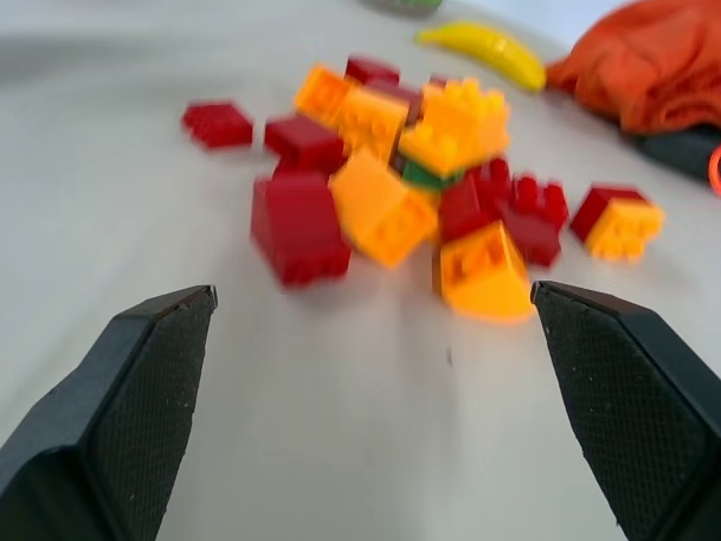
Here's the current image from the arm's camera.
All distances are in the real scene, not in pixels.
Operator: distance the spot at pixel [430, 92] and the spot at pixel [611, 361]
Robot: About 17.5 cm.
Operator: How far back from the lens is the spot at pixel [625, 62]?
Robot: About 39.3 cm.
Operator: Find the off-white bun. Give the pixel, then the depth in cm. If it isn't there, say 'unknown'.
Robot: unknown
